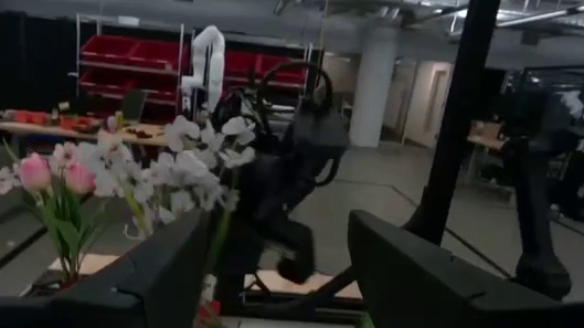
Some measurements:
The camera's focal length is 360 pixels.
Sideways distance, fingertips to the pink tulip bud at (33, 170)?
0.271 meters left or so.

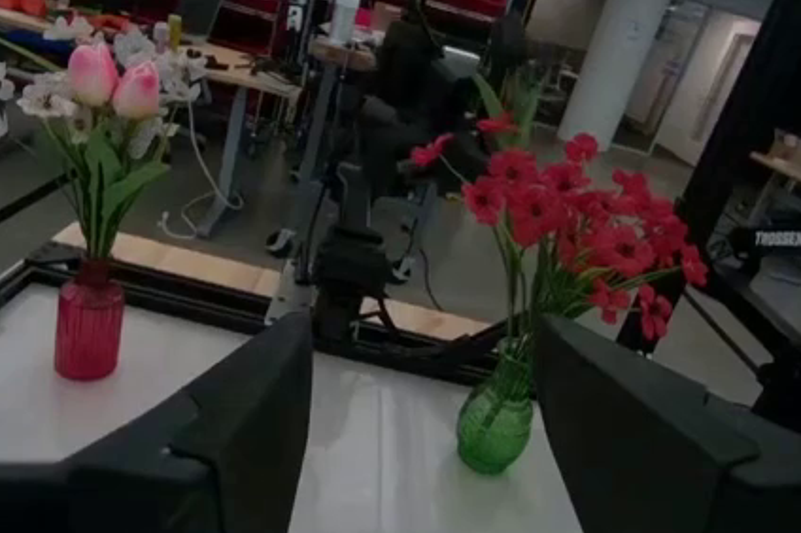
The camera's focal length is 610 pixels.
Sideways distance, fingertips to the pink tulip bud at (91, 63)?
0.218 meters left or so.

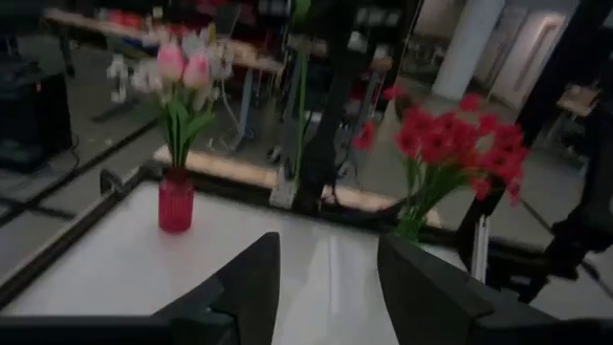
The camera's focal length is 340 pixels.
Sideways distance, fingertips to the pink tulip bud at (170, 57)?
0.180 meters left or so.

